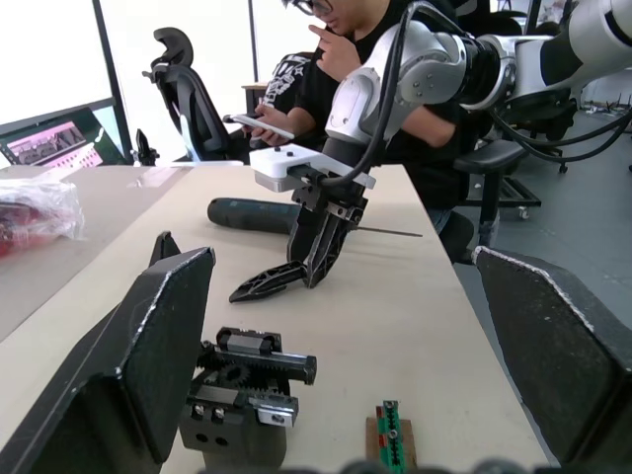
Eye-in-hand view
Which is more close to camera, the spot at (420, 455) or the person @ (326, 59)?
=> the spot at (420, 455)
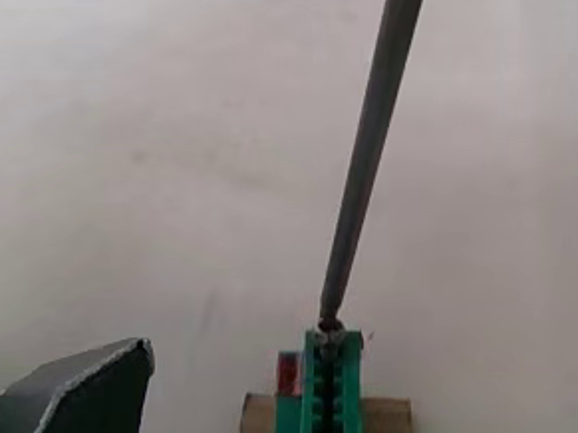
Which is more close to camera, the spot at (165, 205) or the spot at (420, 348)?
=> the spot at (420, 348)
